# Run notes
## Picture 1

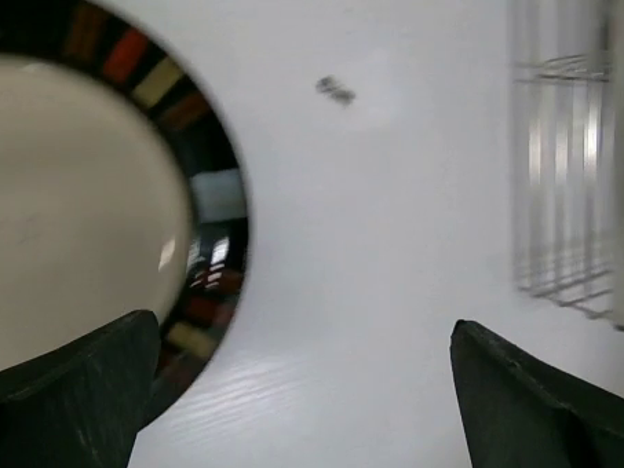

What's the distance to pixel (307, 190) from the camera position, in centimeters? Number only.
35.8

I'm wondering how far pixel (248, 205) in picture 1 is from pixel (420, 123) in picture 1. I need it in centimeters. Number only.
17.7

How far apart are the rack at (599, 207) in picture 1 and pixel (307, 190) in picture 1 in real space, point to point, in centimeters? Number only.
38.4

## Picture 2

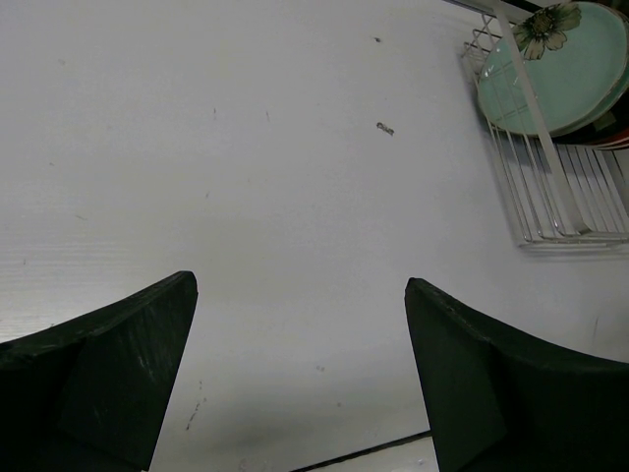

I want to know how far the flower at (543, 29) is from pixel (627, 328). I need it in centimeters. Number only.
50.0

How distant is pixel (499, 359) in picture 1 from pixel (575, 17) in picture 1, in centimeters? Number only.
53.0

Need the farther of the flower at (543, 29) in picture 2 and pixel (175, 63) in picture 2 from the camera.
flower at (543, 29) in picture 2

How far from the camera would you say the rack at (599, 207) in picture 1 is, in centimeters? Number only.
57.9

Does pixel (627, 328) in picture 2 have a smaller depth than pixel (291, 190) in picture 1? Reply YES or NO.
NO

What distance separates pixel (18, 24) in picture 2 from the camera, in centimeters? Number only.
37.4

